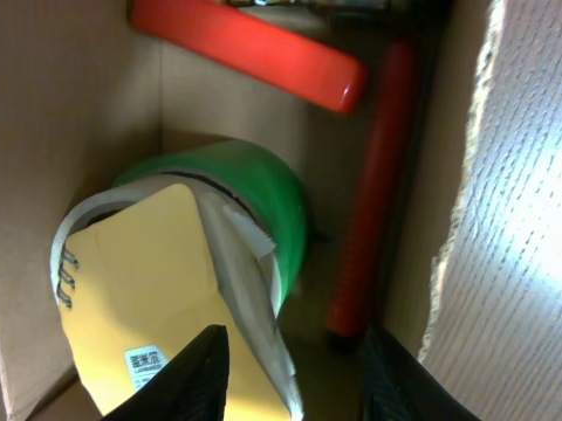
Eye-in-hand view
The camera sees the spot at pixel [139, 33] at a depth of 18.1 cm.
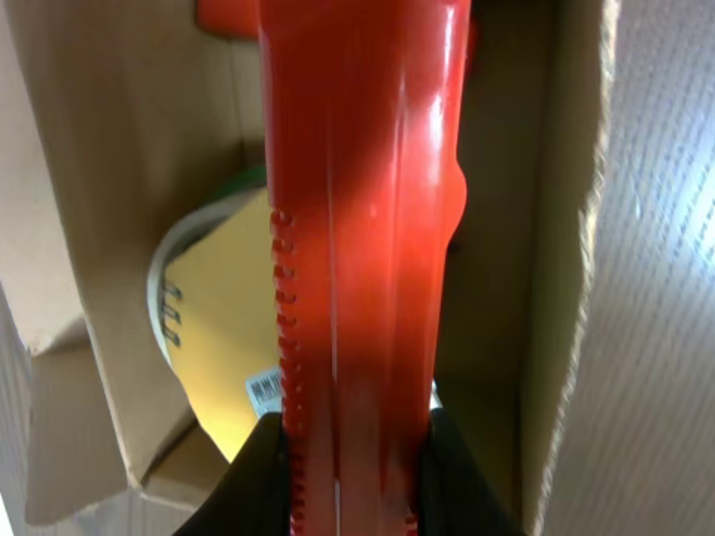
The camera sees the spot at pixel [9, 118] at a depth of 24.9 cm.
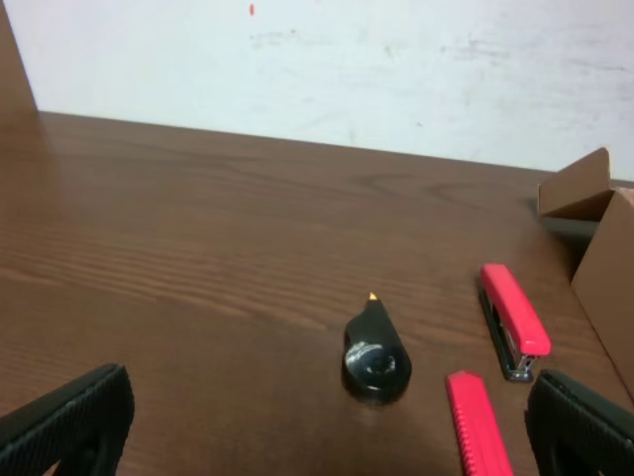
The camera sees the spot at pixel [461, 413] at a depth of 25.7 cm.
